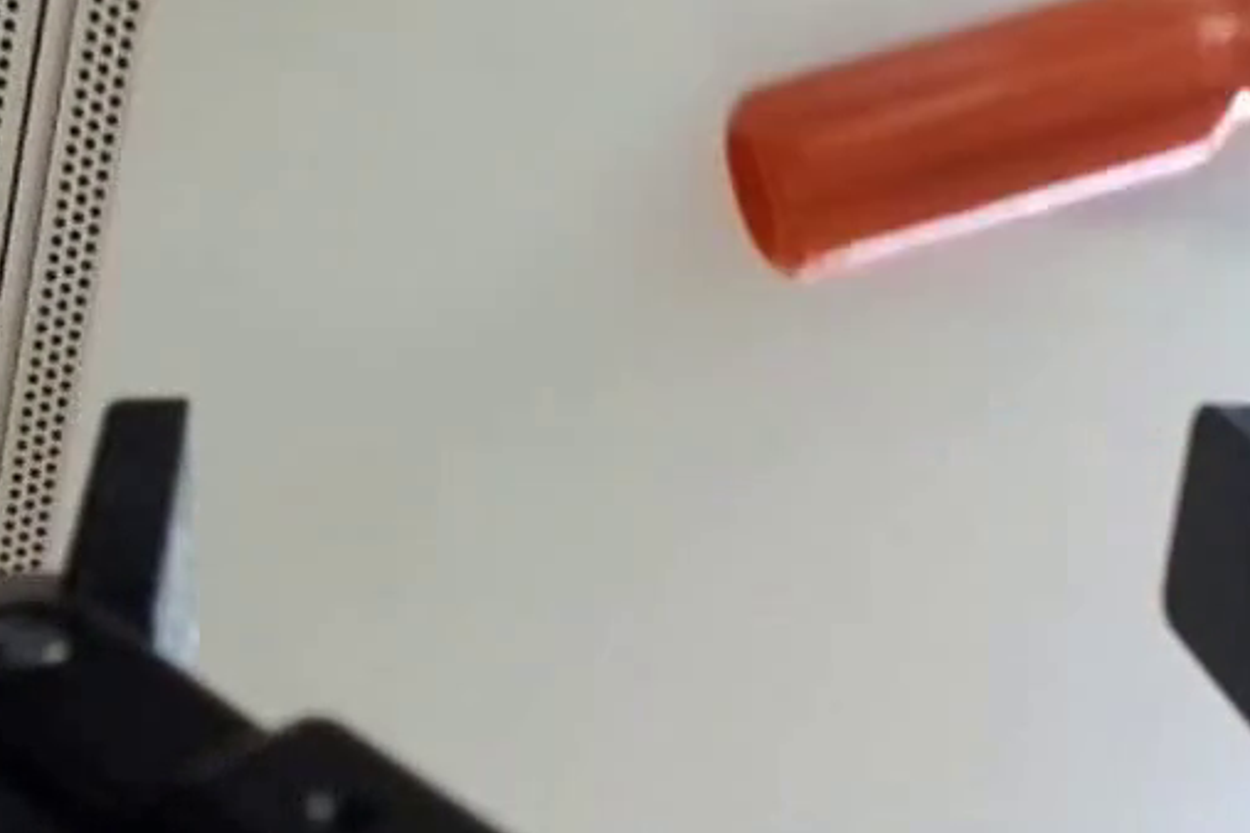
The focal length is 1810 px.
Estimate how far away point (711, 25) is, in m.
0.275
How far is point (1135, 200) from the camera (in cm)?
28.7
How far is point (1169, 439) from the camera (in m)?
0.302
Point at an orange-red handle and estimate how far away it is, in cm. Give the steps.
Pixel: (1076, 97)
Opposite edges: (1030, 10), (1084, 194)
Size in pixels = √((1084 - 1030)² + (194 - 10)²) = 192 px
Real size ≈ 2.7 cm
Distance from the camera = focal length × real size / size in pixels = 1810 × 2.7 / 192 = 25.5 cm
